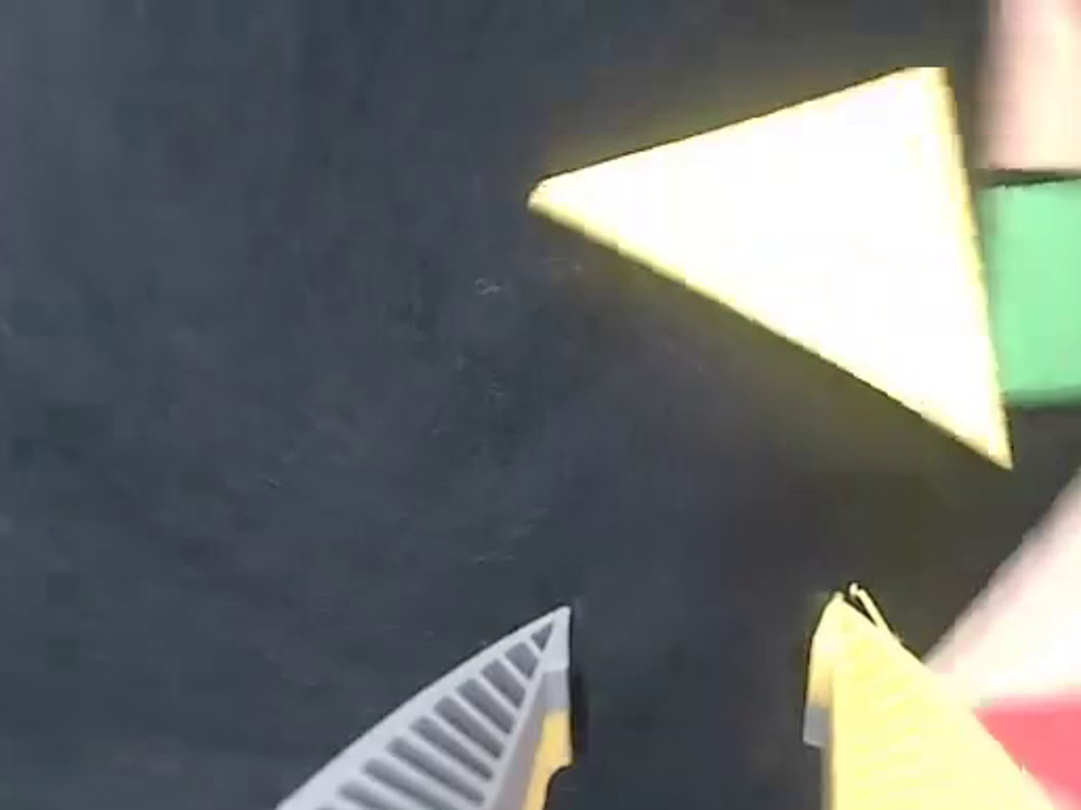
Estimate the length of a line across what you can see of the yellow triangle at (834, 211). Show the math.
True span ≈ 5.5 cm
Edges: (770, 330), (912, 70)
Span in the image = √((912 - 770)² + (330 - 70)²) = 296 px
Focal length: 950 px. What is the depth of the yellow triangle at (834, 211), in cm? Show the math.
Depth = focal length · true span / span in the image = 950 · 5.5 / 296 = 17.7 cm
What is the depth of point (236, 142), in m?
0.181
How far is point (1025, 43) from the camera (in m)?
0.182
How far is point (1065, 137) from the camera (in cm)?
18.5
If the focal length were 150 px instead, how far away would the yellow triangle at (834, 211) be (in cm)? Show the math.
Depth = focal length · true span / span in the image = 150 · 5.5 / 296 = 2.8 cm
